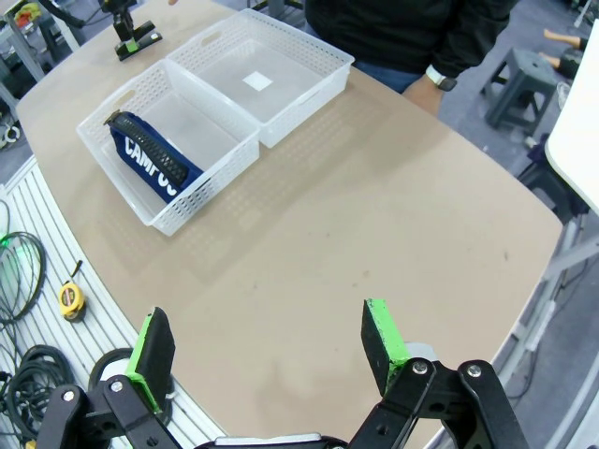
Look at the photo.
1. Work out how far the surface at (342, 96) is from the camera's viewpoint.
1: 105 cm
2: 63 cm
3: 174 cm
2
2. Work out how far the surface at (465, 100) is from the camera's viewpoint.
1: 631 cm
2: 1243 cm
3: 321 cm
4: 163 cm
4
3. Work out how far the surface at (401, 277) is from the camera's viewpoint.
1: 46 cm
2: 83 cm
1
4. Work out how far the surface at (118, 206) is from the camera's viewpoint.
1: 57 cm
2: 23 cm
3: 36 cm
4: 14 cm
1
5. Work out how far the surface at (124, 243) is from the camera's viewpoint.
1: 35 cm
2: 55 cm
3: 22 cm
2
